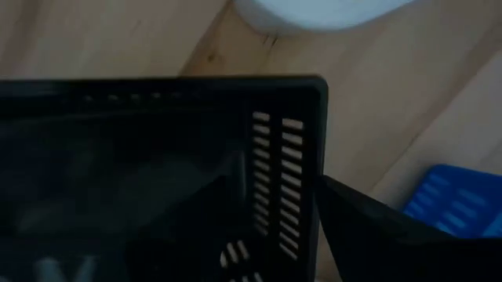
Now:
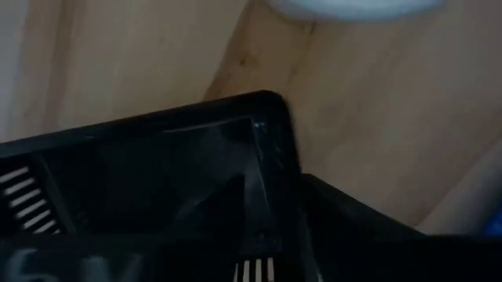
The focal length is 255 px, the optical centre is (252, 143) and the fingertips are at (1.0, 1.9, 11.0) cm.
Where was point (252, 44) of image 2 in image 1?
[221, 44]
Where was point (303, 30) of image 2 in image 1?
[264, 42]
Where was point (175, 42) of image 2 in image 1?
[152, 27]
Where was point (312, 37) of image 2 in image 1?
[273, 49]
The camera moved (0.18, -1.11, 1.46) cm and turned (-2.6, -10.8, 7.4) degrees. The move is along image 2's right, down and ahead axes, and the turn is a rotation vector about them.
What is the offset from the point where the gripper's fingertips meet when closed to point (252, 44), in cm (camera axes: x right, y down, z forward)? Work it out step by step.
Same point in image 1: (221, 44)
Lens distortion: small
With the camera's turn undone = (221, 44) rotated by (2.6, 10.8, -7.4) degrees = (256, 33)
Shift in y = 33 - 44 = -11 px
Pixels from centre = 33 - 143 = -110 px
Depth = (focal length × move down - pixels from centre × move ahead) / shift = (255 × (-1.11) - (-110) × 1.46) / (-11) = (-283.05 - (-160.6)) / (-11) = -122.45 / (-11) = 11.1 cm
Right of the camera = (x - centre x) × depth / focal length = (252 - 252) × 11.1 / 255 = 0.0 cm
Down from the camera = (y - centre y) × depth / focal length = (44 - 143) × 11.1 / 255 = -4.3 cm
From the fingertips = (right, down, depth) - fingertips = (0.0, -4.3, 11.1) - (1.0, 1.9, 11.0) = (-1.0, -6.2, 0.1) cm
Would closing now pinch that exact spot? no
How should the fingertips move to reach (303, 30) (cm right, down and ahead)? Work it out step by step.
Same point in image 1: (264, 42)
Lens distortion: small
With the camera's turn undone = (264, 42) rotated by (2.6, 10.8, -7.4) degrees = (299, 22)
Shift in y = 22 - 30 = -8 px, too small to triangulate
Depth ≈ 11.1 cm
Right of the camera = (x - centre x) × depth / focal length = (303 - 252) × 11.1 / 255 = 2.2 cm
Down from the camera = (y - centre y) × depth / focal length = (30 - 143) × 11.1 / 255 = -4.9 cm
From the fingertips = (right, down, depth) - fingertips = (2.2, -4.9, 11.1) - (1.0, 1.9, 11.0) = (1.2, -6.8, 0.1) cm
Would closing now pinch that exact spot? no
